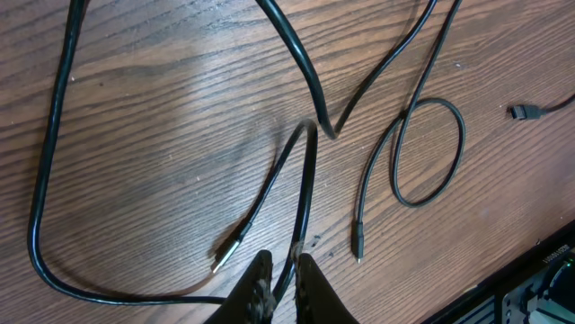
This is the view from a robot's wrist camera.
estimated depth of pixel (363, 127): 22.9 cm.
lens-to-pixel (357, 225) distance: 25.0 cm.
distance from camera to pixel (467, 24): 23.5 cm.
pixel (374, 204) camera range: 25.9 cm.
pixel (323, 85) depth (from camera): 20.6 cm.
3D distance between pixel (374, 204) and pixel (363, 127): 7.4 cm.
